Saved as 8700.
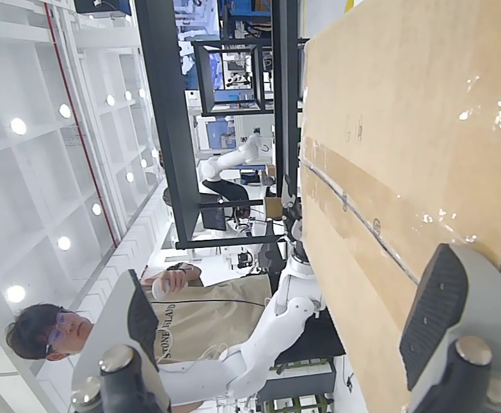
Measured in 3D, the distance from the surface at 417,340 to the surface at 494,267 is 1.2 inches.
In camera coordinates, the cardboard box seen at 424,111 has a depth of 4.4 inches.
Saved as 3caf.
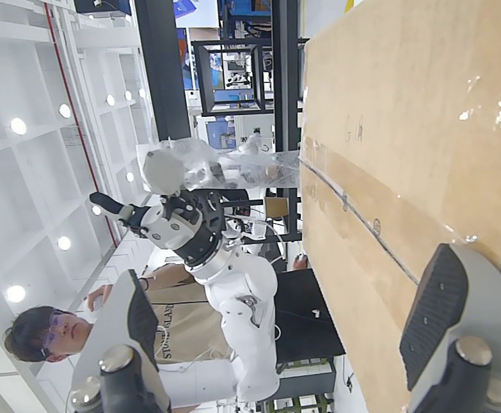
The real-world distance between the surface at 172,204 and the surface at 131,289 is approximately 12.3 inches.
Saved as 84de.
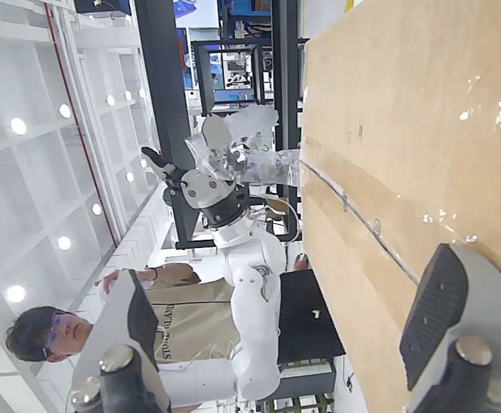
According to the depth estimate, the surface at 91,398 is 3.0 inches from the camera.
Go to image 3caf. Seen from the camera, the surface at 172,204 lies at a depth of 16.1 inches.
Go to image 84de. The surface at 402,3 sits 5.2 inches from the camera.
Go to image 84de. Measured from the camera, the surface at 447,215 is 4.0 inches away.
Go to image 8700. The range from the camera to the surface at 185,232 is 36.3 inches.
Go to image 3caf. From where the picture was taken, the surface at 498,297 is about 2.8 inches away.
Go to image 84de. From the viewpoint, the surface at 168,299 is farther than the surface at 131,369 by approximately 39.7 inches.
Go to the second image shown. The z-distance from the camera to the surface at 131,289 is 4.1 inches.
